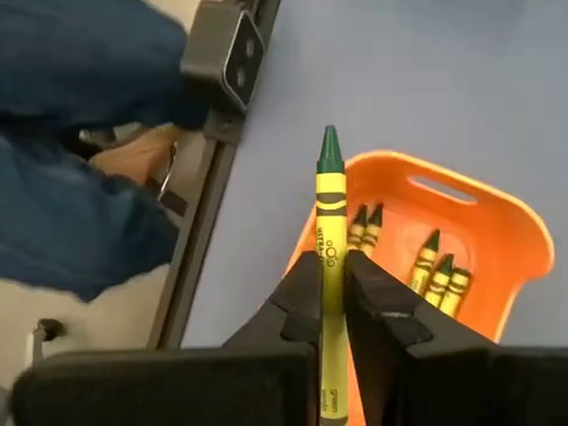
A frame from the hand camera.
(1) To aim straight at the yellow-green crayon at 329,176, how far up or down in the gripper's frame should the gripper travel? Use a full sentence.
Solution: The vertical component of the yellow-green crayon at 329,176's offset from the gripper axis, in the wrist image, is 2.8 centimetres up.
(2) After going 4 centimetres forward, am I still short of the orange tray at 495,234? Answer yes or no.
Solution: Yes.
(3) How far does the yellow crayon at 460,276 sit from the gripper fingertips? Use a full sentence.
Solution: The distance from the fingertips to the yellow crayon at 460,276 is 13.1 centimetres.
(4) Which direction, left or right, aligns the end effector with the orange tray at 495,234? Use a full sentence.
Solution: With the gripper as reference, the orange tray at 495,234 sits to the right.
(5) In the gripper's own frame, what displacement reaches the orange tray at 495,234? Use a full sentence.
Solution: In the end effector's own frame, reaching the orange tray at 495,234 takes a move of 9.1 centimetres right, 2.4 centimetres down and 8.4 centimetres forward.
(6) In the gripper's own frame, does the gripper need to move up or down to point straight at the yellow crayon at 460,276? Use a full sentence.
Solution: For pointing at the yellow crayon at 460,276, the required vertical shift in gripper coordinates is down.
